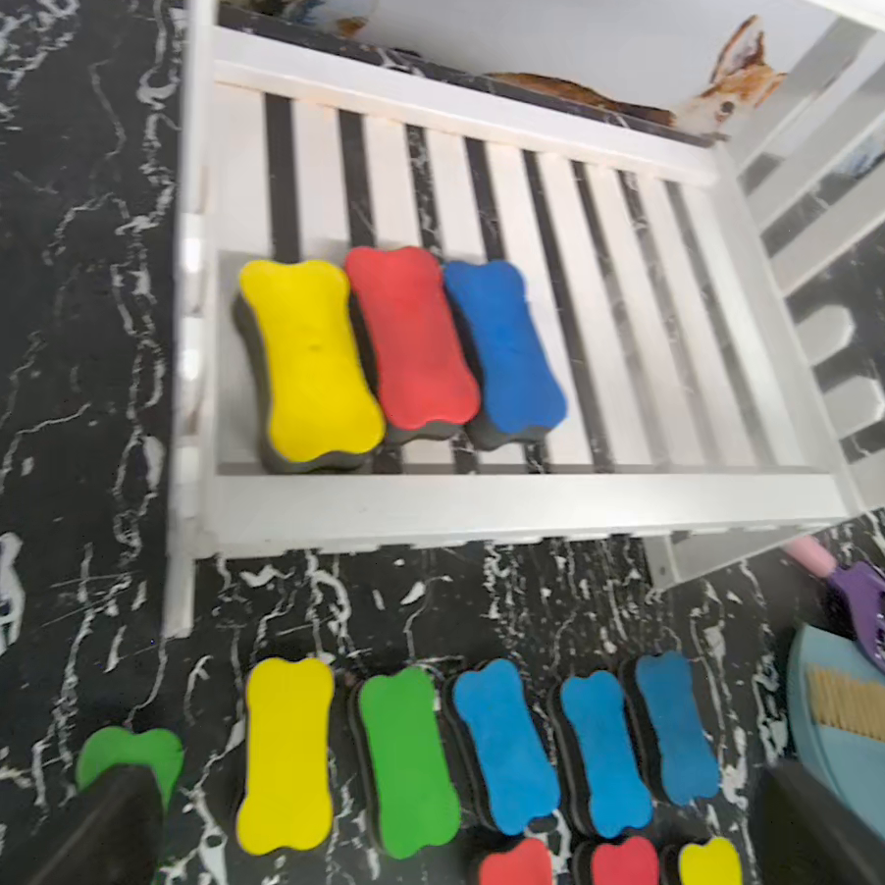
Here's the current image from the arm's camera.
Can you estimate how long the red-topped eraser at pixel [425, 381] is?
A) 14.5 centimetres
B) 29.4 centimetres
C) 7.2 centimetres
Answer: C
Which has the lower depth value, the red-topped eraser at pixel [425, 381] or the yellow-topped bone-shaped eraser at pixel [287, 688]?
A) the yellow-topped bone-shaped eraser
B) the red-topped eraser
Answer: B
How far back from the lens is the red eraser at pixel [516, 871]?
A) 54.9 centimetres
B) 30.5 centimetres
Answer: B
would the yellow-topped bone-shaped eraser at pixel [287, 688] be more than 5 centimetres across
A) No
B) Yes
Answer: A
